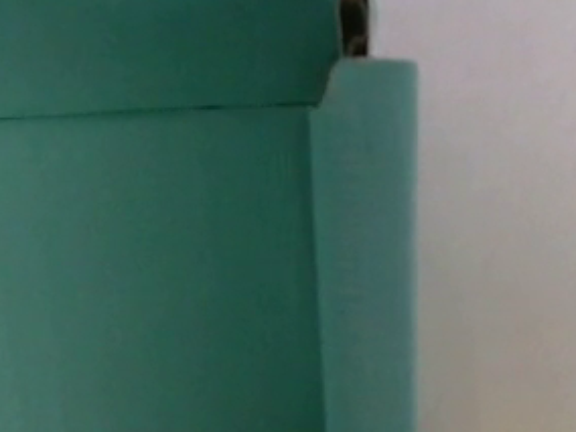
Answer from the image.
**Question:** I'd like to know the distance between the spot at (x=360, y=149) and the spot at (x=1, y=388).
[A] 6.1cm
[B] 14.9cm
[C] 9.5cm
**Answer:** [A] 6.1cm

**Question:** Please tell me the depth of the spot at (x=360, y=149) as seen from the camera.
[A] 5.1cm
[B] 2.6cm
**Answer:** [A] 5.1cm

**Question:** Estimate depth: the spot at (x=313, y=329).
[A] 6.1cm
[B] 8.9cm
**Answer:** [B] 8.9cm

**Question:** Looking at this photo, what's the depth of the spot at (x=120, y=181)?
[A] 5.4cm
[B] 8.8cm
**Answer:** [B] 8.8cm

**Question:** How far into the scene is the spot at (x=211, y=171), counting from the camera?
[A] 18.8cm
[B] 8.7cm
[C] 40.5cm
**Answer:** [B] 8.7cm

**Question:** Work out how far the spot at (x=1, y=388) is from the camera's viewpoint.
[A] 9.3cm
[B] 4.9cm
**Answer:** [A] 9.3cm

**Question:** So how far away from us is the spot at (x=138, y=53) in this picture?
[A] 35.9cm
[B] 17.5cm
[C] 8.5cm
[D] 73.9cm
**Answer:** [C] 8.5cm

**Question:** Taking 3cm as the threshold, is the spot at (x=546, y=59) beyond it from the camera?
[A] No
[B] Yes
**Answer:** [B] Yes

